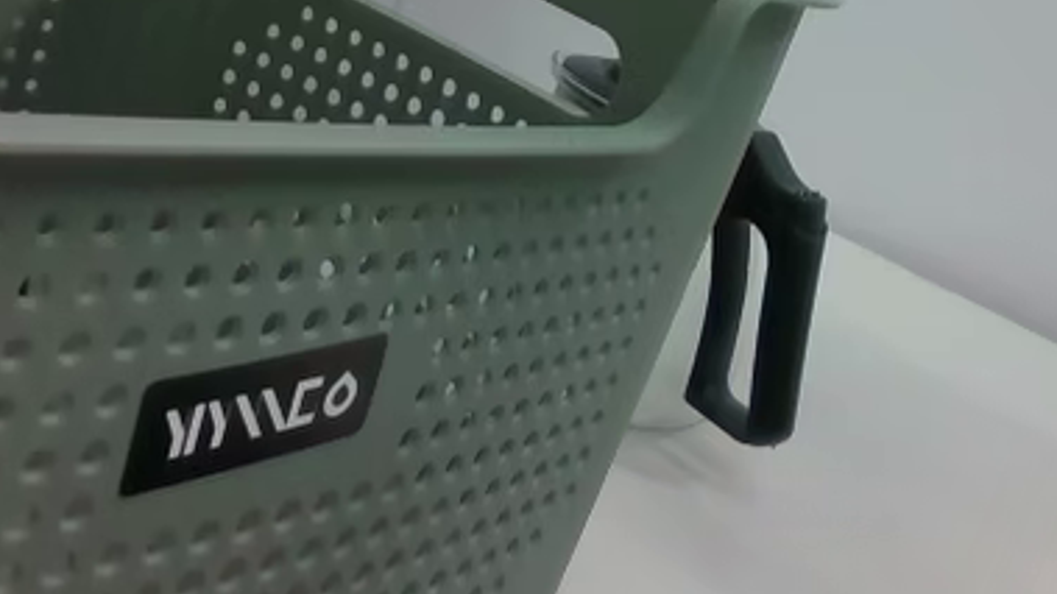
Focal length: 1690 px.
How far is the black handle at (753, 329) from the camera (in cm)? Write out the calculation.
Physical size ≈ 10.4 cm
Edges: (735, 439), (783, 150)
Size in pixels = sqrt((783 - 735)^2 + (439 - 150)^2) = 293 px
Depth = focal length * physical size / size in pixels = 1690 * 10.4 / 293 = 60.0 cm
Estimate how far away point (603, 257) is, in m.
0.38
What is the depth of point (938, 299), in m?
0.95
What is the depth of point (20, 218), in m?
0.25
